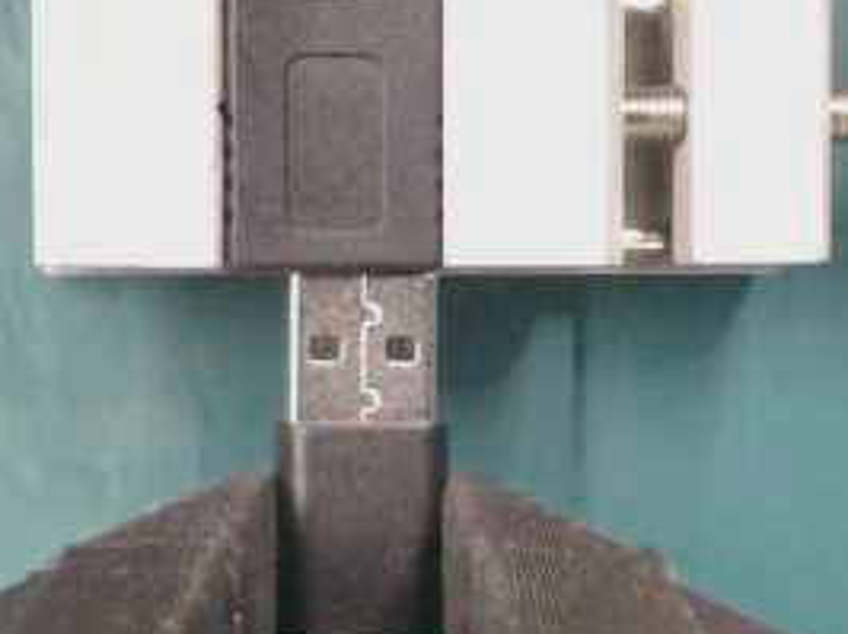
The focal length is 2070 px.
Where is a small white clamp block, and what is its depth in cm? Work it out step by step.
Position in the image: (132, 144)
Endpoints: (33, 106), (218, 106)
Apparent size = 218 - 33 = 185 px
Real size ≈ 1.3 cm
Distance from the camera = focal length * real size / apparent size = 2070 * 1.3 / 185 = 14.5 cm
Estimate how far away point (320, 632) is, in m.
0.17
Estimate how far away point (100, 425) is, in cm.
17.4
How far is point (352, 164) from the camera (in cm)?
15.0
